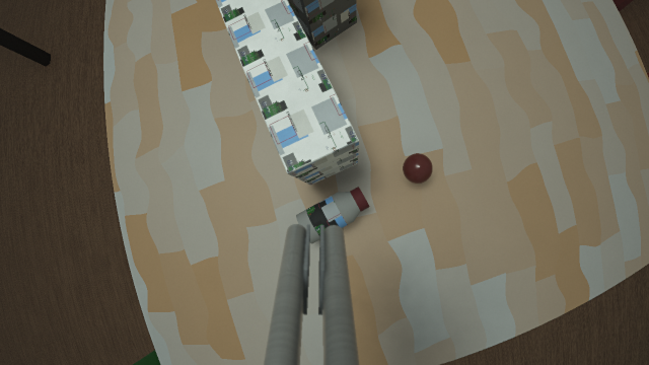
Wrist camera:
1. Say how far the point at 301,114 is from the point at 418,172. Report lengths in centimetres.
18
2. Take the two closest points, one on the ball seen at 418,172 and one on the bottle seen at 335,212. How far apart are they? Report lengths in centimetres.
6
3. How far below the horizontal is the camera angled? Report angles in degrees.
83
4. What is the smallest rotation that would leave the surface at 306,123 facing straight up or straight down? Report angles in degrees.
0
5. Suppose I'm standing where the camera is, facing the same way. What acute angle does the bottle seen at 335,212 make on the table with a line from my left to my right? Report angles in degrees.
29
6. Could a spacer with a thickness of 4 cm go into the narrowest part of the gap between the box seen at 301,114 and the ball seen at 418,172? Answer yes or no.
Yes
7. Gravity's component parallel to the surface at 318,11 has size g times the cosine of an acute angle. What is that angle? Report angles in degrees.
0
